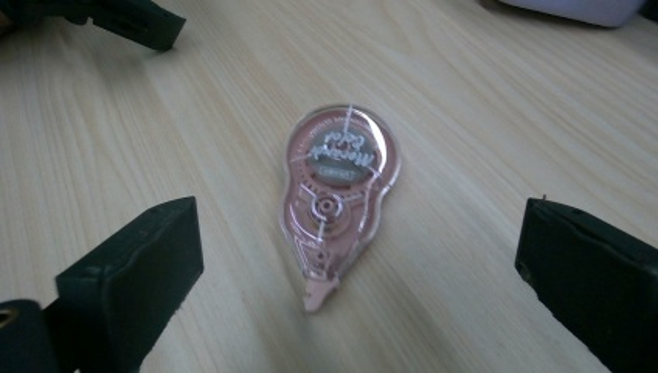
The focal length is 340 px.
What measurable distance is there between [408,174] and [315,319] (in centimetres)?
7.6

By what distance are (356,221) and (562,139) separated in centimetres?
11.2

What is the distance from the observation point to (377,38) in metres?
0.20

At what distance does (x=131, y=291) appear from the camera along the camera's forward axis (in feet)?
0.20

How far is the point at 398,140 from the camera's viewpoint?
6.59 inches

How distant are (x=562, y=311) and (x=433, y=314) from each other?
58 millimetres

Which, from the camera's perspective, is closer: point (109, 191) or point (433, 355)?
point (433, 355)

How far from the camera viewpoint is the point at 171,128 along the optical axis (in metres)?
0.17

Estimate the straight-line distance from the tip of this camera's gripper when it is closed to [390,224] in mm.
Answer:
40

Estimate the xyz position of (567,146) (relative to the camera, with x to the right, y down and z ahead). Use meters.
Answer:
(0.116, -0.019, 0.163)

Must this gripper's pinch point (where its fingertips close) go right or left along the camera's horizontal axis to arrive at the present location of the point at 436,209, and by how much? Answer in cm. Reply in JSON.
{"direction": "right", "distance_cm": 3.9}

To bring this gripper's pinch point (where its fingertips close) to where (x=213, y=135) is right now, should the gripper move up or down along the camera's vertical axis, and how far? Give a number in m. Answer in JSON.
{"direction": "up", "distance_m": 0.032}

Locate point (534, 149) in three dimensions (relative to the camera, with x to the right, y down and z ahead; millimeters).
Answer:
(100, -17, 162)

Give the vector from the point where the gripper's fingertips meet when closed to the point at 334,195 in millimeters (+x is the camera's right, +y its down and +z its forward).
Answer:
(-6, -3, 40)

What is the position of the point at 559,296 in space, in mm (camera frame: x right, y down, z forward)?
(54, 25, 78)

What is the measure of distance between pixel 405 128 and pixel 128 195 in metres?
0.14

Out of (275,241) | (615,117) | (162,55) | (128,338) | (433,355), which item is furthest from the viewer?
(162,55)

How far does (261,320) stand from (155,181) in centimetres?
8.4

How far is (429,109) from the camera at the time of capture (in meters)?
0.17

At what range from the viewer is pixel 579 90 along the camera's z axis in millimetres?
178

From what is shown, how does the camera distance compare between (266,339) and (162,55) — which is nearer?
(266,339)

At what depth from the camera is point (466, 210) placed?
14.9cm

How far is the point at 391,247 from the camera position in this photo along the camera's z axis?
0.14 m

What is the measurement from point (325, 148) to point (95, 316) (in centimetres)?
12.2

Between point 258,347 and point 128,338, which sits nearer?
point 128,338

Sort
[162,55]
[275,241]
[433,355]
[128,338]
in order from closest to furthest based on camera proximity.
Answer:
1. [128,338]
2. [433,355]
3. [275,241]
4. [162,55]

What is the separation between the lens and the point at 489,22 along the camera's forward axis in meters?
0.20
